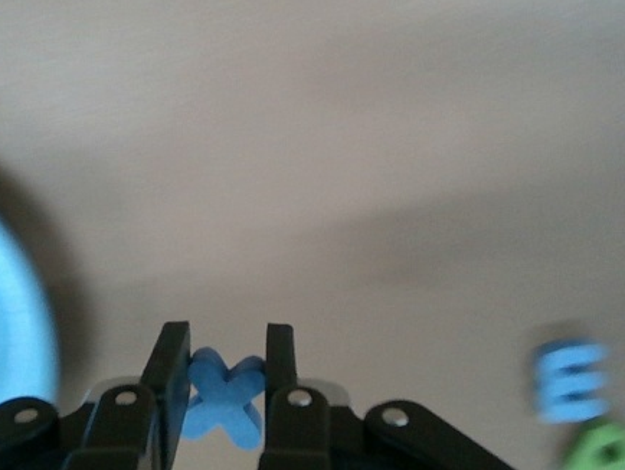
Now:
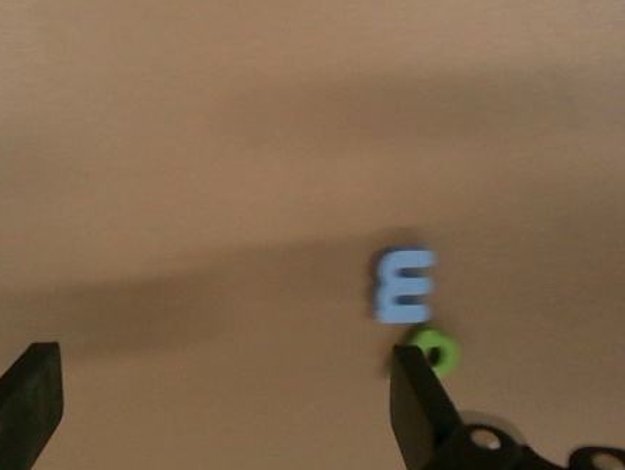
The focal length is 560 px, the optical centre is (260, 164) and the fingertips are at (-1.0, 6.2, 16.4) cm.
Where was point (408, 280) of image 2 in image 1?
[573, 378]
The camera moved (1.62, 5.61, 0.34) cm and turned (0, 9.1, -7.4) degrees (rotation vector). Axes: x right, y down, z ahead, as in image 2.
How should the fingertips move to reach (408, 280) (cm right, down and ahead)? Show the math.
Same point in image 1: (573, 378)
Lens distortion: small
Without the rotation = (573, 378) rotated by (0, -9.1, 7.4) degrees = (438, 394)
Disparity in y = 394 - 280 = 114 px
Pixels from centre = 394 - 164 = 230 px
Depth = (focal length · move down - pixels from centre · move ahead) / disparity = (560 · 5.61 - 230 · 0.34) / 114 = (3141.6 - 78.2) / 114 = 3063.4 / 114 = 26.9 cm
Right of the camera = (x - centre x) · depth / focal length = (408 - 260) · 26.9 / 560 = 7.1 cm
Down from the camera = (y - centre y) · depth / focal length = (280 - 164) · 26.9 / 560 = 5.6 cm
From the fingertips = (right, down, depth) - fingertips = (7.1, 5.6, 26.9) - (-1.0, 6.2, 16.4) = (8.1, -0.6, 10.5) cm
Would closing now pinch that exact spot? no
